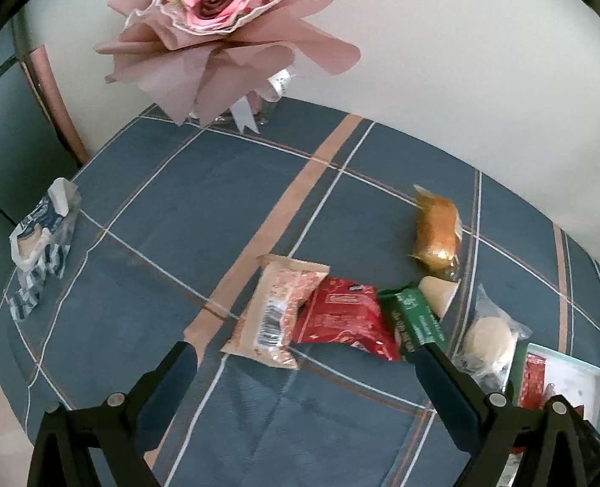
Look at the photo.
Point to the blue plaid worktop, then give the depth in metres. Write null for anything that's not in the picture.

(145, 233), 0.280 m

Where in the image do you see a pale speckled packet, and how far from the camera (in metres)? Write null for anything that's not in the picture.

(273, 310), 0.201 m

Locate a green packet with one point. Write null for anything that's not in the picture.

(415, 323)

